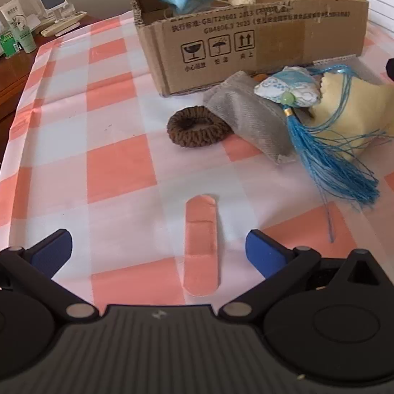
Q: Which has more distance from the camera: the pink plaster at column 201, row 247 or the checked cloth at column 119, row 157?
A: the checked cloth
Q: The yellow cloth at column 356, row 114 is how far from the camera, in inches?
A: 5.7 inches
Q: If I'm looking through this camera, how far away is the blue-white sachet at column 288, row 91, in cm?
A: 16.7 centimetres
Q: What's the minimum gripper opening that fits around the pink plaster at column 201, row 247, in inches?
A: 0.8 inches
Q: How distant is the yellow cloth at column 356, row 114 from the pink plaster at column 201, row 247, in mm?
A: 138 millimetres
